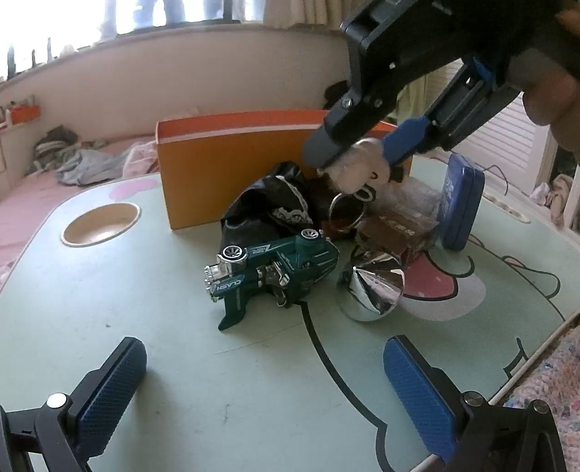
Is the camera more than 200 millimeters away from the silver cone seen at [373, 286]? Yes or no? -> No
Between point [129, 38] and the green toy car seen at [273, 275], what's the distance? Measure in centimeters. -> 151.2 centimeters
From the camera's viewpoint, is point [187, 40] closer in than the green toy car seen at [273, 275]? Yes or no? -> No
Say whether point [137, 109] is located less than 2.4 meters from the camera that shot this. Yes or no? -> Yes
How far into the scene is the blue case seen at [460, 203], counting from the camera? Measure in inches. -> 6.6 inches
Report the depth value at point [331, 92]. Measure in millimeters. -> 1358 millimeters
